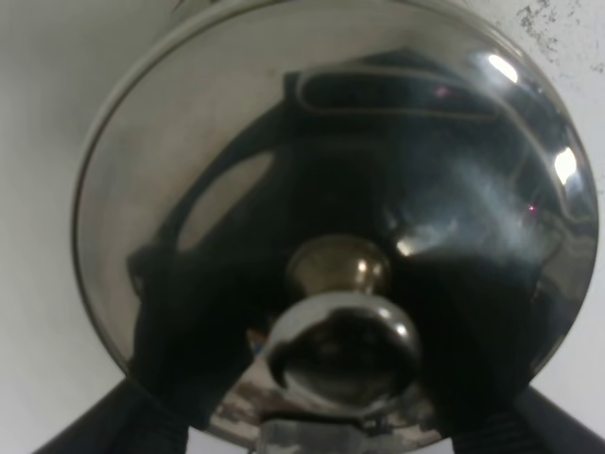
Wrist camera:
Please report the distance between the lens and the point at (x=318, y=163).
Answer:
78 millimeters
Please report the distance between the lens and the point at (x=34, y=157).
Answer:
168 millimeters
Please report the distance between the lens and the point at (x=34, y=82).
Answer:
159 millimeters
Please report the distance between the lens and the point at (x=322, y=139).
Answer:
78 millimeters
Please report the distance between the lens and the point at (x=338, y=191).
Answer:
78 millimeters
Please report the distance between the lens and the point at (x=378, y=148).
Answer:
78 millimeters
